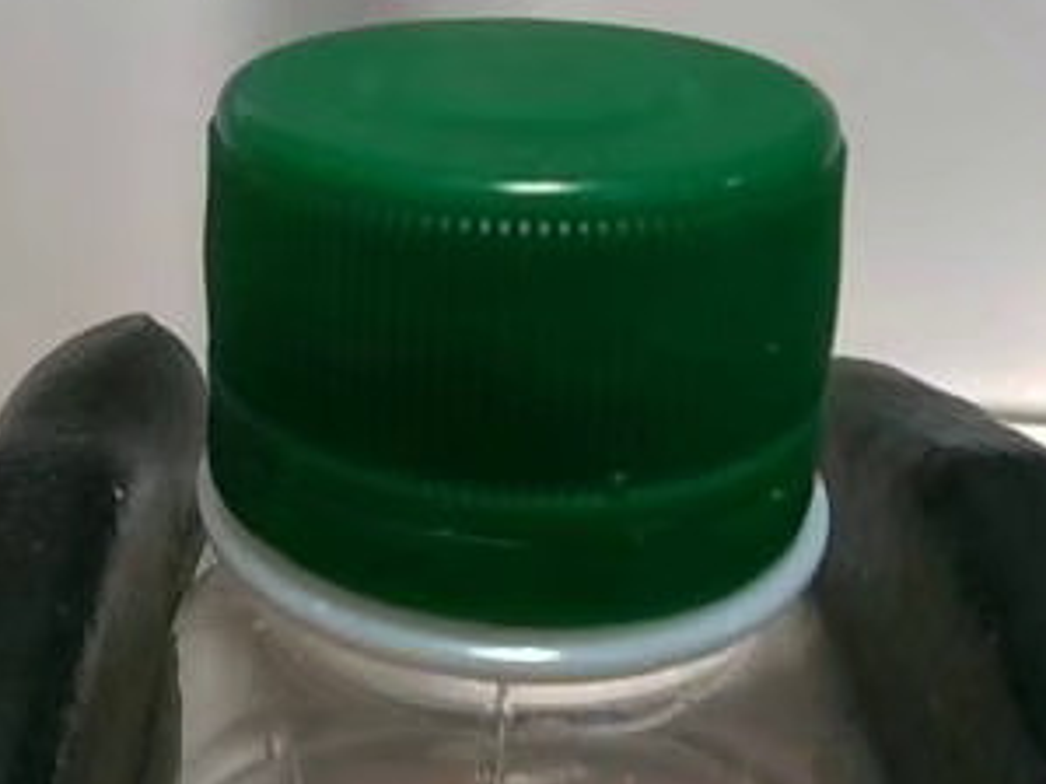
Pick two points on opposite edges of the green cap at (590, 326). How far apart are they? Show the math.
Real size ≈ 3.1 cm
Edges: (211, 311), (830, 336)
Size in the image = sqrt((830 - 211)^2 + (336 - 311)^2) = 620 px
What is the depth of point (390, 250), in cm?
6.1
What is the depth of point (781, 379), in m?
0.07
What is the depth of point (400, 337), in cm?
6.2
